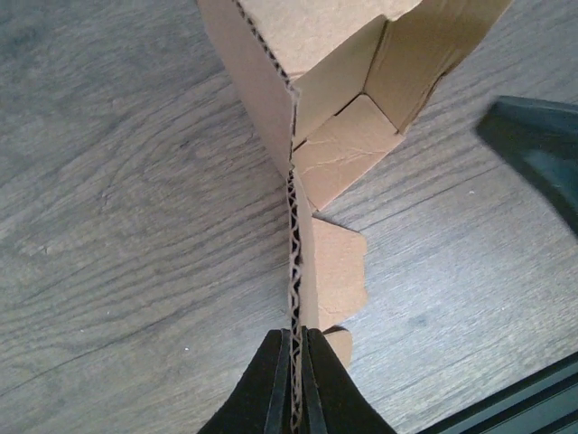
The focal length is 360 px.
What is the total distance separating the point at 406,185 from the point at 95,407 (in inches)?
12.16

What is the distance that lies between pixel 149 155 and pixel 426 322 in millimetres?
262

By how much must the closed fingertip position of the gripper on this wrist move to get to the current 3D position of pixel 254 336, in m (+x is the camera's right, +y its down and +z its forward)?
(-0.032, 0.060, 0.192)

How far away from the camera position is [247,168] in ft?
0.919

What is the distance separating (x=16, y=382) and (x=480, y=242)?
0.391 metres

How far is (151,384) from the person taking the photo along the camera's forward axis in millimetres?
284

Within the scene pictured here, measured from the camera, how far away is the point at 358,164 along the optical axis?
274 millimetres

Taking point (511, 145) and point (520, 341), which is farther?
point (520, 341)

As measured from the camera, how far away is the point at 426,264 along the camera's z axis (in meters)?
0.292

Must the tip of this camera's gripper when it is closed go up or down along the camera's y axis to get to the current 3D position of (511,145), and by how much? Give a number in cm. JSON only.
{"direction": "up", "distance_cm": 5.6}

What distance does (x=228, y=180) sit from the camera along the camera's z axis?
280mm

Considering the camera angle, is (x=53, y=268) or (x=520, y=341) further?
(x=520, y=341)

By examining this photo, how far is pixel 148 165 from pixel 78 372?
0.575 ft

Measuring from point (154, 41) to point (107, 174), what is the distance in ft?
0.358

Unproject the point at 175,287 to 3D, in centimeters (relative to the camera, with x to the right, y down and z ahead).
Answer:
(-9.3, 5.4, 28.1)

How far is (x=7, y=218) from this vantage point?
0.890ft

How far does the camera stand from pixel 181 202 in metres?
0.278

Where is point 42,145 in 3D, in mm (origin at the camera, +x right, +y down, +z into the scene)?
(-193, -58, 270)

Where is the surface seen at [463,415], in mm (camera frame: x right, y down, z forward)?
(146, 166, 299)

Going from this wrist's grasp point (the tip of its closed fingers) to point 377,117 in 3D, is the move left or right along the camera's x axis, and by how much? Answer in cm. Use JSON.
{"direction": "right", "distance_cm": 6.4}

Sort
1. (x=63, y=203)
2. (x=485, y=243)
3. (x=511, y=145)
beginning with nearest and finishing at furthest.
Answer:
(x=511, y=145)
(x=63, y=203)
(x=485, y=243)

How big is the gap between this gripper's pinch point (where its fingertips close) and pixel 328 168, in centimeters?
19.5

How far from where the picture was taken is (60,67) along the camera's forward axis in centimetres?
26.9

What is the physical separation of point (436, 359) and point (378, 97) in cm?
21.8

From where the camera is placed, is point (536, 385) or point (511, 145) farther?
point (536, 385)

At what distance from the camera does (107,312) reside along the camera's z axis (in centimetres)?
27.9

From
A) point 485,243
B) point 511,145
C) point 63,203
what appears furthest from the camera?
point 485,243
